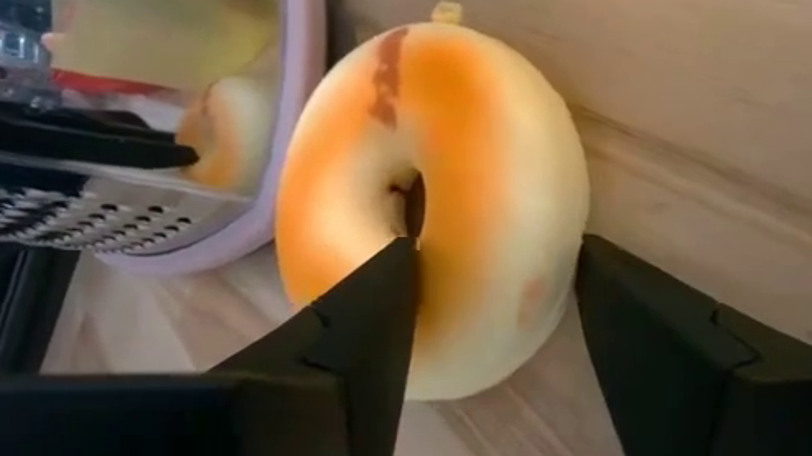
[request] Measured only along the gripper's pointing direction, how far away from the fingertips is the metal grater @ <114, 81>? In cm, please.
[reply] Approx. 4.3 centimetres.
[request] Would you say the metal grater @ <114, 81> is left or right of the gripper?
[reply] The answer is left.
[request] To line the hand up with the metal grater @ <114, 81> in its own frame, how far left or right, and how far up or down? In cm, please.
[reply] You'd move 10.1 centimetres to the left and 2.9 centimetres up.
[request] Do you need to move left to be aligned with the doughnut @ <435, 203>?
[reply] Yep.
